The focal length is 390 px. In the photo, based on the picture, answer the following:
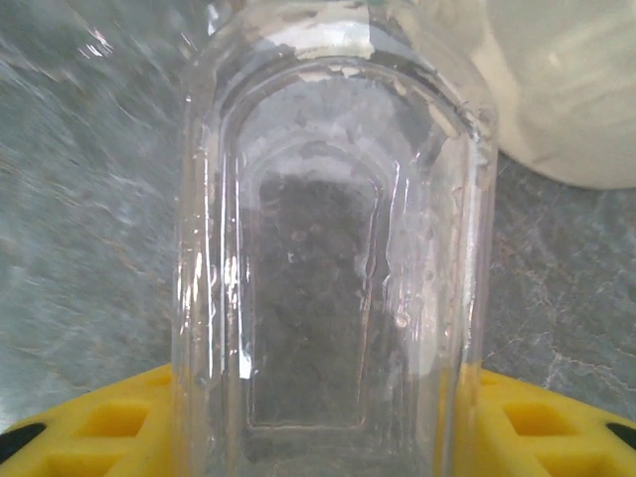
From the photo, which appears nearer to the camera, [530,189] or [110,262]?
[110,262]

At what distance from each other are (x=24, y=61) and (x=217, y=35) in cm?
6.8

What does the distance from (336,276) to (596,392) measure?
0.141 meters

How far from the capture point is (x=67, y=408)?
6.8 cm

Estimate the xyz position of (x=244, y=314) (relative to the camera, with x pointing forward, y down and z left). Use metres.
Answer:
(0.143, 0.029, 0.029)

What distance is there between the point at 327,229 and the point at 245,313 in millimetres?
44

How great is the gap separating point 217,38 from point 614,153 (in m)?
0.162

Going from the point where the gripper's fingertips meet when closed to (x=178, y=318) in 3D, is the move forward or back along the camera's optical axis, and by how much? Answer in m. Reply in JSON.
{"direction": "forward", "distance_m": 0.045}

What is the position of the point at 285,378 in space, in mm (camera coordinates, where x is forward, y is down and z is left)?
(144, 53, 14)

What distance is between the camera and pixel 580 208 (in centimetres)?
19.3

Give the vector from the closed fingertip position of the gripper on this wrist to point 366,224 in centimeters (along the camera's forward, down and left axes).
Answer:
(5.9, -4.0, -1.7)

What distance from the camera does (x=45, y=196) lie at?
132 mm

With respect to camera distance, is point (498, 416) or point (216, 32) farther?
point (216, 32)

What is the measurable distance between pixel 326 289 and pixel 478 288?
2.75 inches

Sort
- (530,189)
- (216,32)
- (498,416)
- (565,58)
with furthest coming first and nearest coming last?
(530,189), (216,32), (565,58), (498,416)

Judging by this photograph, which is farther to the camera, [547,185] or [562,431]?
[547,185]

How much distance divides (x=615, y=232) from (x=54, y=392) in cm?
25.4

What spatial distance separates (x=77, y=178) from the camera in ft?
0.444

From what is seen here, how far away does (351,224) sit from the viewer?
152 millimetres

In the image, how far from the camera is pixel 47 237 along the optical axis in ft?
0.429

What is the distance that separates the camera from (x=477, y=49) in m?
0.147

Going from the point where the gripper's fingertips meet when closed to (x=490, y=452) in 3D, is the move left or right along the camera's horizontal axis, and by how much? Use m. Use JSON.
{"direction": "right", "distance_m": 0.028}

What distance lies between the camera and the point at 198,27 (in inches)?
5.97

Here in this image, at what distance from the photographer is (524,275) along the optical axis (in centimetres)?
17.9

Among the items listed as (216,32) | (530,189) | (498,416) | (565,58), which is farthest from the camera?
(530,189)

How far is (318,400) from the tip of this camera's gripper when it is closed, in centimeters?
6.0

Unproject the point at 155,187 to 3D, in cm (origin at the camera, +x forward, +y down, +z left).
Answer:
(14.2, -1.8, 6.1)
